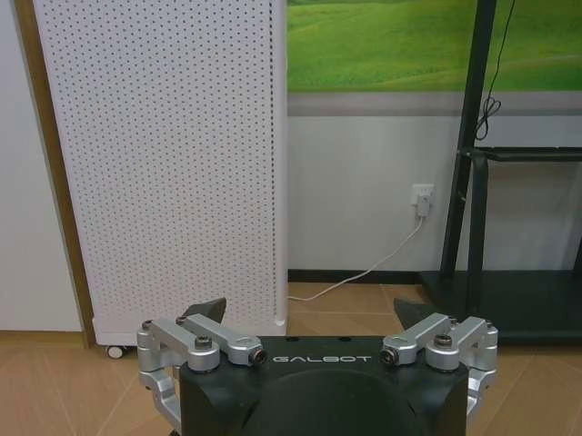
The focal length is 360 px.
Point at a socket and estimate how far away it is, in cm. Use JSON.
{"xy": [424, 197], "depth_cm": 139.7}
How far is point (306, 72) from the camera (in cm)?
129.6
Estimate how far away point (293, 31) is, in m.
1.254
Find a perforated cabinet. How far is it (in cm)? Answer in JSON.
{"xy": [164, 163], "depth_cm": 88.3}
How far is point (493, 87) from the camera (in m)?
1.289
